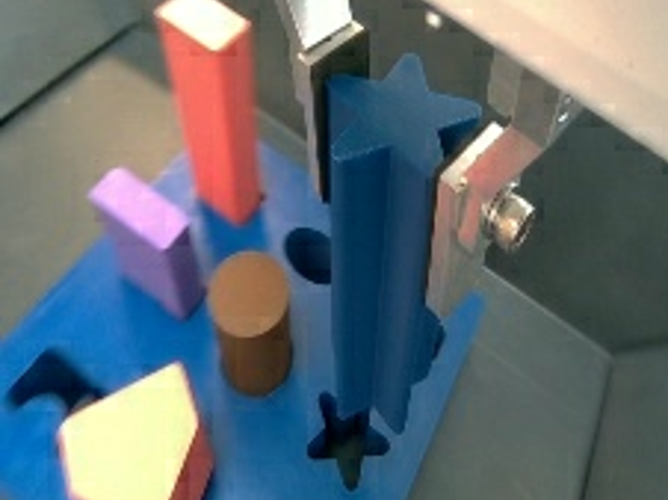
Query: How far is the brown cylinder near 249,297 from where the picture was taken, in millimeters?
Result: approximately 232 mm
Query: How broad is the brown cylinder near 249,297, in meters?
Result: approximately 0.035 m
